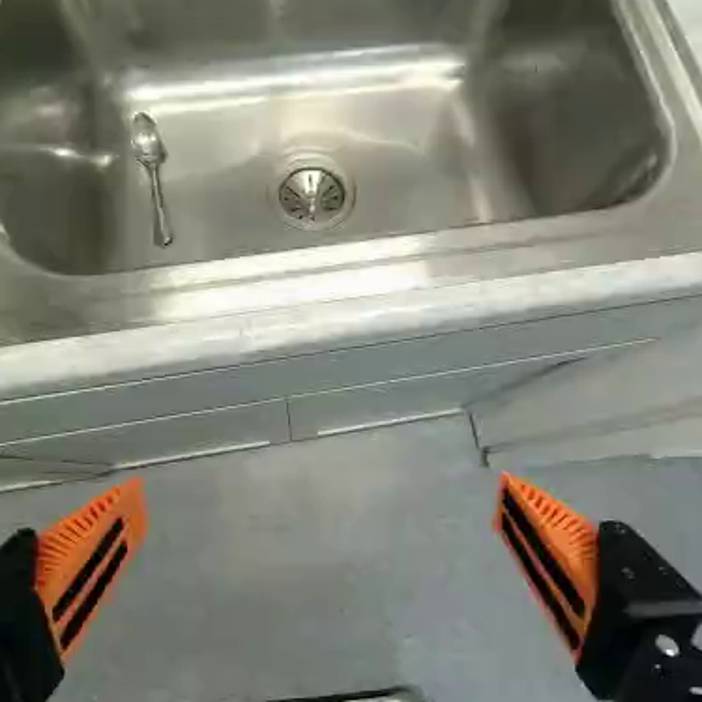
the round drain width (real): 9.4 cm
the small metal spoon @ (146, 141) → the round drain @ (313, 195) length: 21.7 cm
